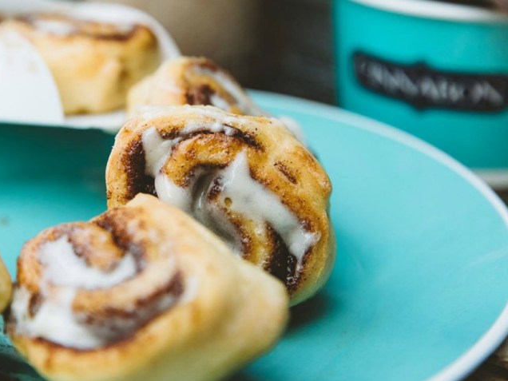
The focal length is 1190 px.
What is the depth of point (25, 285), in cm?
22.0
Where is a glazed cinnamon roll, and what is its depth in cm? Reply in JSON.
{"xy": [232, 186], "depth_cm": 24.4}
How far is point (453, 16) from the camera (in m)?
0.319
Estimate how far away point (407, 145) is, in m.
0.320
